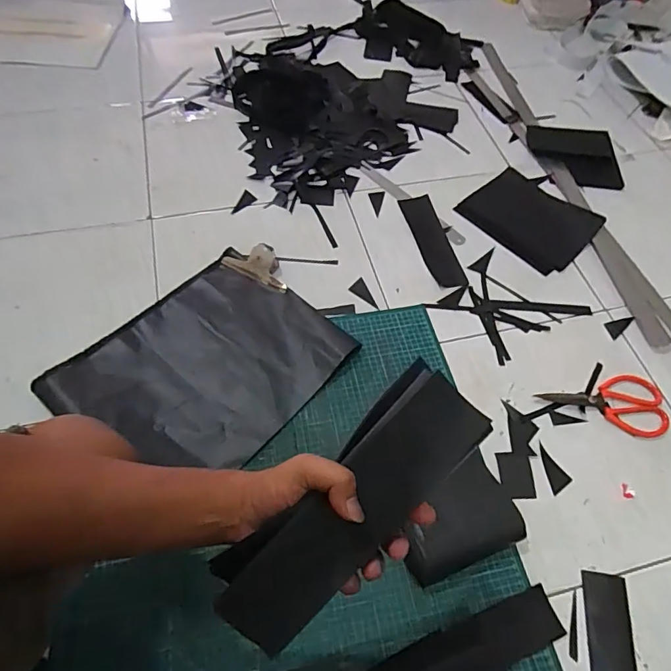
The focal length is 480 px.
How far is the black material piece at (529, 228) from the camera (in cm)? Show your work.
Endpoints: (484, 185), (580, 253)
Real size ≈ 24.9 cm
Size in the image = √((580 - 484)² + (253 - 185)²) = 118 px
Depth = focal length · real size / size in the image = 480 · 24.9 / 118 = 101.3 cm
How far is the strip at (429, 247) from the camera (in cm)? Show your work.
Endpoints: (413, 198), (453, 288)
Real size ≈ 19.9 cm
Size in the image = √((453 - 413)² + (288 - 198)²) = 98 px
Depth = focal length · real size / size in the image = 480 · 19.9 / 98 = 97.5 cm
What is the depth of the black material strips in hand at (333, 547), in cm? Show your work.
Endpoints: (225, 622), (458, 391)
Real size ≈ 24.9 cm
Size in the image = √((458 - 225)² + (622 - 391)²) = 328 px
Depth = focal length · real size / size in the image = 480 · 24.9 / 328 = 36.4 cm
